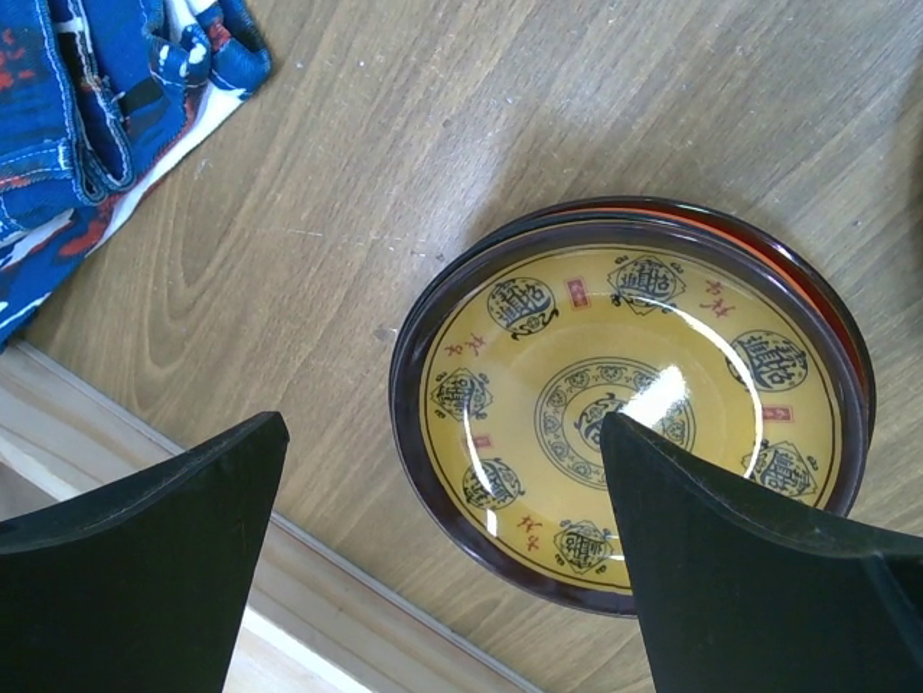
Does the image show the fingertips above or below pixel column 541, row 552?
Above.
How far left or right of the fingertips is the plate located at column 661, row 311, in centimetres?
6.8 cm to the right.
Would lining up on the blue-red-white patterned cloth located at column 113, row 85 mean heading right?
Nope.
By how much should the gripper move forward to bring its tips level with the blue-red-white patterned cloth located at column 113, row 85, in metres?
0.138 m.
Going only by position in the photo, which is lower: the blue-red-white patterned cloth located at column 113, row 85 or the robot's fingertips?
The robot's fingertips.
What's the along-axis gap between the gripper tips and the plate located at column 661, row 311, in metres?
0.042 m.
